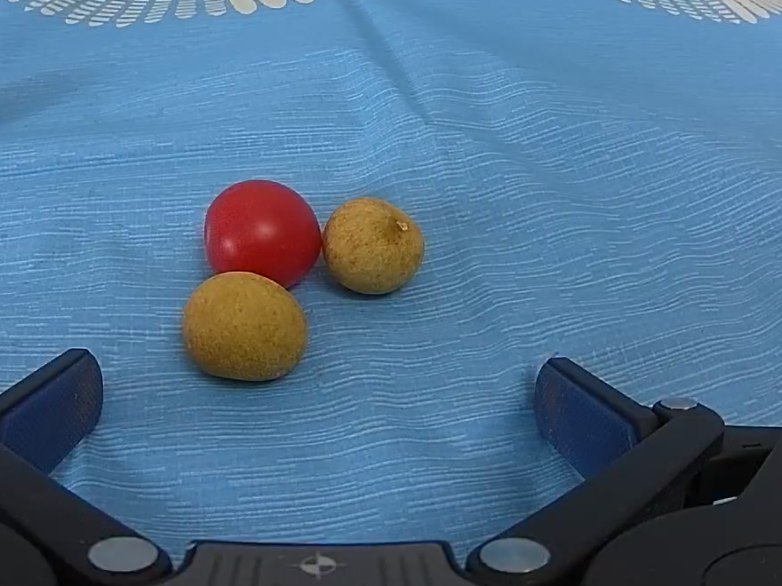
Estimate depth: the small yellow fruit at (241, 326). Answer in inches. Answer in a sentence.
It's 5.6 inches away.

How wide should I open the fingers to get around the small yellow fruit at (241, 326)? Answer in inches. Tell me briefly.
1.1 inches wide.

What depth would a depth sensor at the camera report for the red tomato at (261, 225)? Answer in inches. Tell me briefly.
Approximately 6.6 inches.

